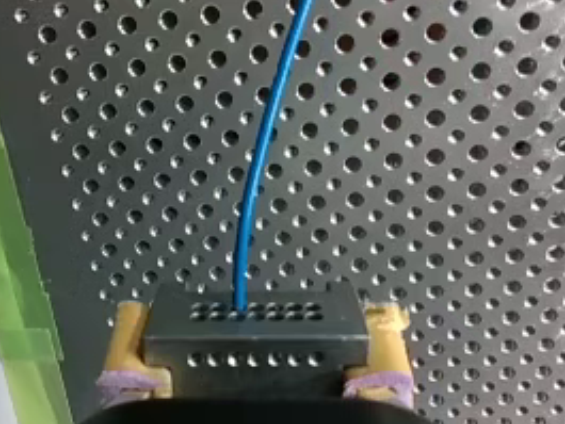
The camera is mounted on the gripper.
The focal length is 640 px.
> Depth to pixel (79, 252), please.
36.2 centimeters
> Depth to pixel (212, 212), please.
34.7 centimeters
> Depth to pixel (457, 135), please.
32.0 centimeters
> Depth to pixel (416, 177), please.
33.1 centimeters
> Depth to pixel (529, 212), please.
33.3 centimeters
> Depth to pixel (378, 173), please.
32.9 centimeters
